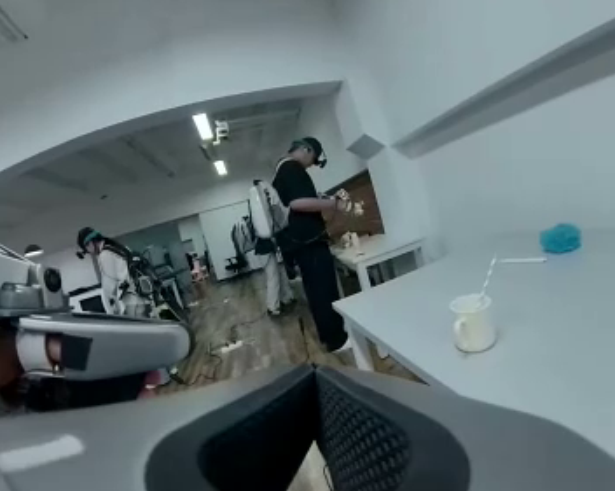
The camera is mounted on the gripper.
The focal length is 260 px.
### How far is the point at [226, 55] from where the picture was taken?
1.73 m

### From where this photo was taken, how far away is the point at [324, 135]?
3.30 m

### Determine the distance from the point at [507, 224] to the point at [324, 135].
2.59 m

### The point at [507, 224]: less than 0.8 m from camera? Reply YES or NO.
NO

